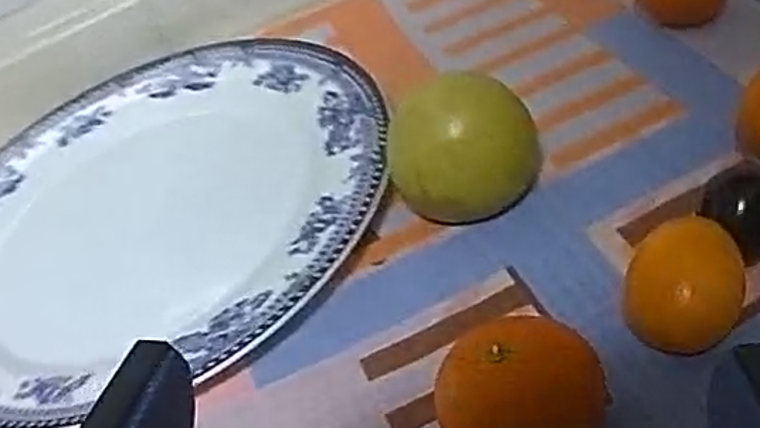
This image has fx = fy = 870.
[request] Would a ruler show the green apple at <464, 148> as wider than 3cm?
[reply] Yes
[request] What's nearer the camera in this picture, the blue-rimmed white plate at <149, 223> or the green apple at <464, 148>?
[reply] The green apple.
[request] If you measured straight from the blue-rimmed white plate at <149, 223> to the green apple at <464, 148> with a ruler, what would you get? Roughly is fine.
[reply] approx 14cm
